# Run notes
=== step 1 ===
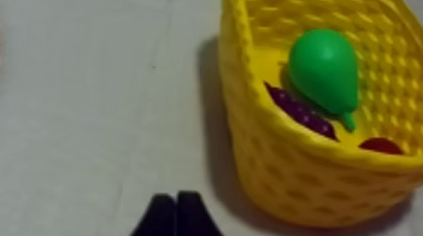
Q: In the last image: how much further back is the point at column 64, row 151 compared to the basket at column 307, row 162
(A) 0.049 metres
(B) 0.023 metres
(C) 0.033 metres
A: A
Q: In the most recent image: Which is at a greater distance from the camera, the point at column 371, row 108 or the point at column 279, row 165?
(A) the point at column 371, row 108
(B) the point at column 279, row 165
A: A
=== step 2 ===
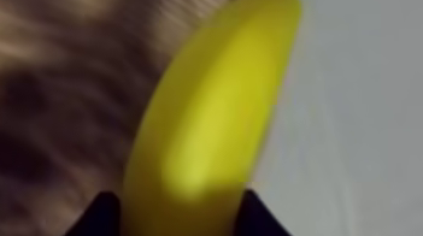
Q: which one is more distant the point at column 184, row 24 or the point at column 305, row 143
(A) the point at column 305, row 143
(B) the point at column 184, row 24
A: A
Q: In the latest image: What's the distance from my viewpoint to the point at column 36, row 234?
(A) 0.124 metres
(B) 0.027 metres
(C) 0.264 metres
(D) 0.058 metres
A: C
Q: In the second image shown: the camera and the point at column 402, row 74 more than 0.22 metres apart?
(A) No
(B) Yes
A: B
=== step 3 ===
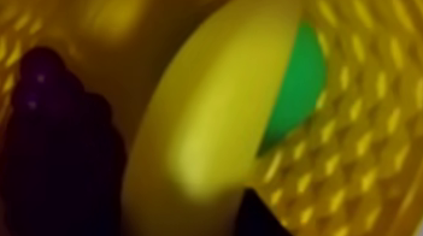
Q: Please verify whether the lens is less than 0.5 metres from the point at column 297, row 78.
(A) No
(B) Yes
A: B
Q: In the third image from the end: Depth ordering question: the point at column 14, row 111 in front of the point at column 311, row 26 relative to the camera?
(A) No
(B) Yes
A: B
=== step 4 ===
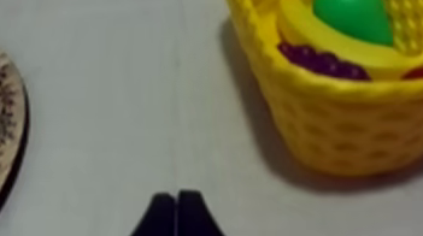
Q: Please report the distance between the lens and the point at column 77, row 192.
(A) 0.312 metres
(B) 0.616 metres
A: A
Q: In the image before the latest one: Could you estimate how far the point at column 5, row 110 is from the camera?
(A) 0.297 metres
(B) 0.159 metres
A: B
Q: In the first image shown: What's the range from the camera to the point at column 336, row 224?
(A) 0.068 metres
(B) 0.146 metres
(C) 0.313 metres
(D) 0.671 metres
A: C
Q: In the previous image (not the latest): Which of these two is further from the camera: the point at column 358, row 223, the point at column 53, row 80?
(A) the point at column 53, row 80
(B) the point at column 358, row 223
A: B
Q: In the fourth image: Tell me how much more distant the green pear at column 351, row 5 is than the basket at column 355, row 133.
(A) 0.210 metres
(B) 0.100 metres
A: B
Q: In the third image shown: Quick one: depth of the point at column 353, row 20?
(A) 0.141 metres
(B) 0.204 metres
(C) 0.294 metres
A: B
